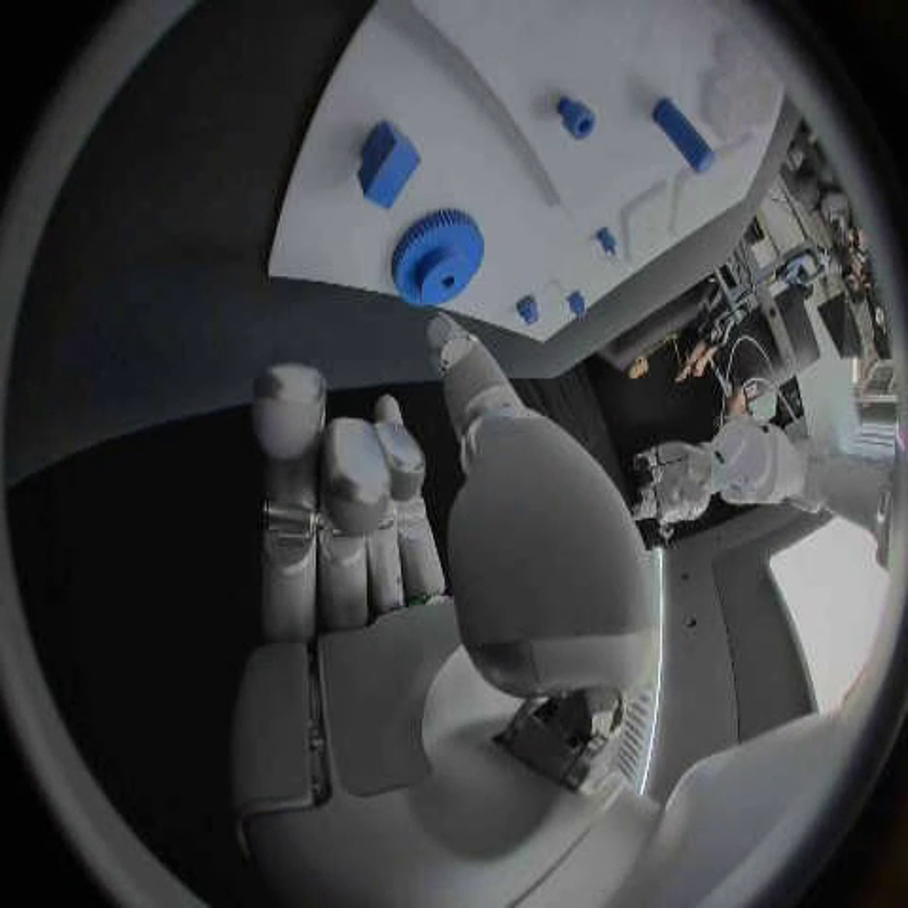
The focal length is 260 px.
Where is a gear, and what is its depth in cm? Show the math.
Pixel: (437, 256)
Opposite edges: (437, 212), (437, 305)
Size in the image = 305 - 212 = 93 px
Actual size ≈ 4.8 cm
Depth = focal length * actual size / size in the image = 260 * 4.8 / 93 = 13.4 cm
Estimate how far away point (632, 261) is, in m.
0.234
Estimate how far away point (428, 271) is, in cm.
13.1
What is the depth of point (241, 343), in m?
0.134
